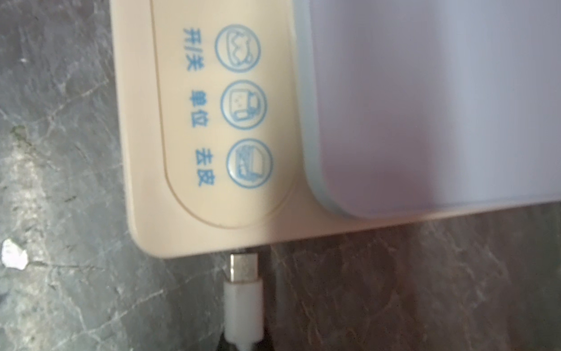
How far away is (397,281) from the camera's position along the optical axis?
11.7 cm

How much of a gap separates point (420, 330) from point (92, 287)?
0.115 metres

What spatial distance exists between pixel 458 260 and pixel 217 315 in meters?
0.093

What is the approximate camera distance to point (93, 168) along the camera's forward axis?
0.086 metres

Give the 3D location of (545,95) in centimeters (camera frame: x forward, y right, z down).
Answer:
(10.2, 7.7, -2.2)

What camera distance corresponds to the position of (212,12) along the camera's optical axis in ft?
0.264

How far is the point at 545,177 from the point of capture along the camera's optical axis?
0.334ft

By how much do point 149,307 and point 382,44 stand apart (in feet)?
0.323

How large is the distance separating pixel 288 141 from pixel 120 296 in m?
0.067

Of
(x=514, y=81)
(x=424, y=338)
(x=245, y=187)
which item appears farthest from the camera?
(x=424, y=338)

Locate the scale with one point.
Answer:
(220,212)

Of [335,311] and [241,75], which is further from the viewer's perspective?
[335,311]

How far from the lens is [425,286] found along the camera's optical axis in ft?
0.397

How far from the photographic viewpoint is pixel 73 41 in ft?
0.281

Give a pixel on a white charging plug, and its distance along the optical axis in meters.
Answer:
(245, 310), 0.084 meters

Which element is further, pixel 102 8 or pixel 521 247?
pixel 521 247

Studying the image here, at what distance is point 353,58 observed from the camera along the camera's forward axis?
8.5 centimetres

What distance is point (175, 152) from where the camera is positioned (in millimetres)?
73

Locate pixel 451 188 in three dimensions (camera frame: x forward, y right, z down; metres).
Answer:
(0.091, 0.046, 0.003)
